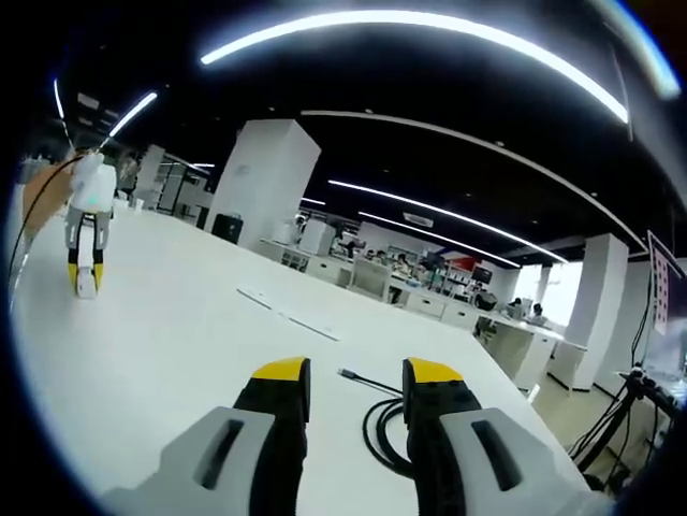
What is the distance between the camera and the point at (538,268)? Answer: The point at (538,268) sits about 4.230 metres away.
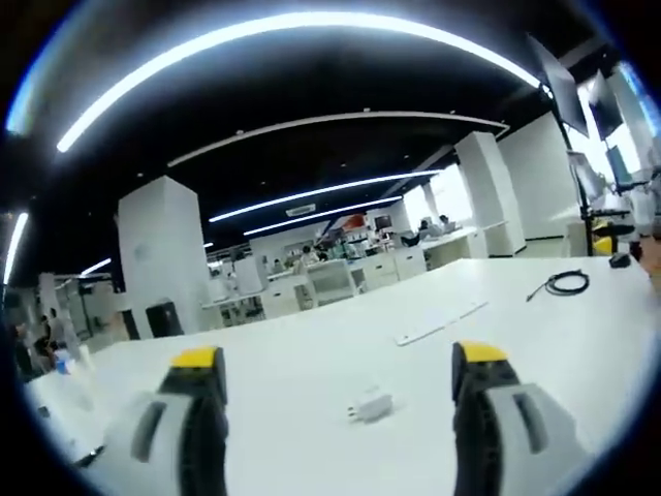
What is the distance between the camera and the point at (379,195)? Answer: The point at (379,195) sits about 5.137 metres away.
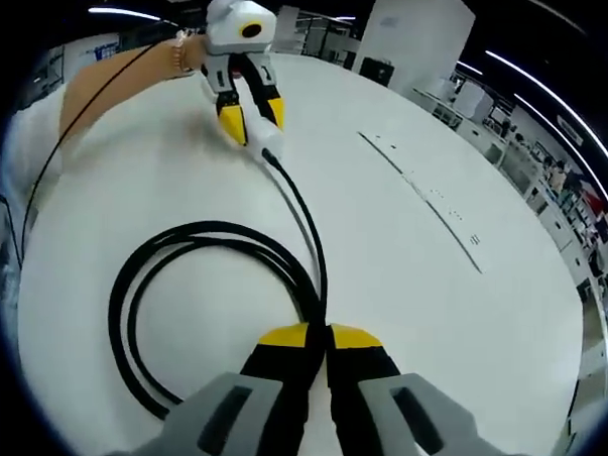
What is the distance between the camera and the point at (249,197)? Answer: The point at (249,197) sits about 0.193 metres away.
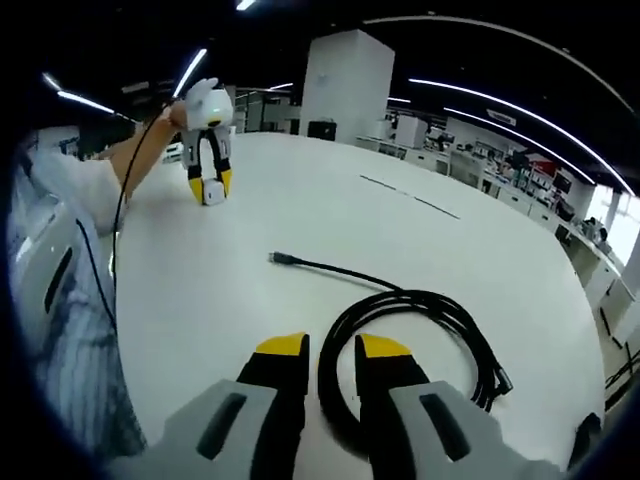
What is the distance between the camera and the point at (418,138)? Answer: The point at (418,138) sits about 2.247 metres away.
